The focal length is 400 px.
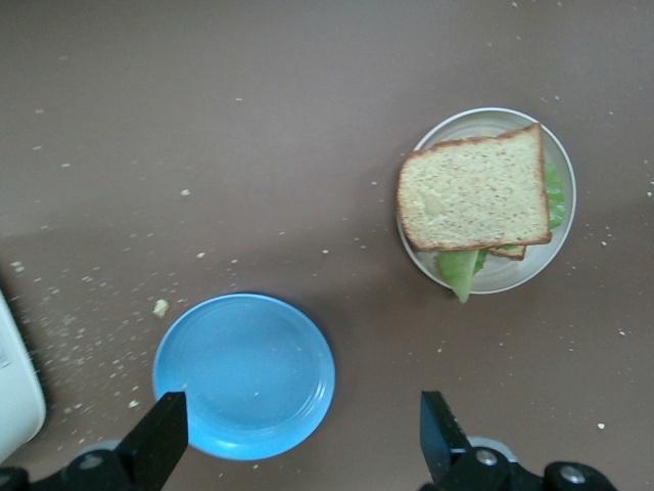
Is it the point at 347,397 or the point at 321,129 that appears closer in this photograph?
the point at 321,129

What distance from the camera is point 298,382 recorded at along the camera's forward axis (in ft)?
1.51

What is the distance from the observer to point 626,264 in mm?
473

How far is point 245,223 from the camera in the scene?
1.424 ft

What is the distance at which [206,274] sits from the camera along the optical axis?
1.443 ft

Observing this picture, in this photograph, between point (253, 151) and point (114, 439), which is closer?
point (253, 151)

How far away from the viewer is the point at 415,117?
429mm

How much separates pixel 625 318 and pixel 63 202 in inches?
26.19

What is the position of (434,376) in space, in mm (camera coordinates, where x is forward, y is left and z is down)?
(480, -127, 154)

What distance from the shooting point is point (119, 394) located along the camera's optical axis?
1.494 ft

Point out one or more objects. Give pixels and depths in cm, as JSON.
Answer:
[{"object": "plate", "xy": [533, 266], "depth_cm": 44.6}]

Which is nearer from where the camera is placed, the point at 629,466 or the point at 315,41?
the point at 315,41

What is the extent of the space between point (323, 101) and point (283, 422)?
36.8 cm

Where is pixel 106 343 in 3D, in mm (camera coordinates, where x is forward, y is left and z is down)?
(445, 253, 106)

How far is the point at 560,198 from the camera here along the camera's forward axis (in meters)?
0.41

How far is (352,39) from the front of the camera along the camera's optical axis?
0.41m

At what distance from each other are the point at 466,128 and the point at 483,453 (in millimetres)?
387

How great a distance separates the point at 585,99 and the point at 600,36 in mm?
66
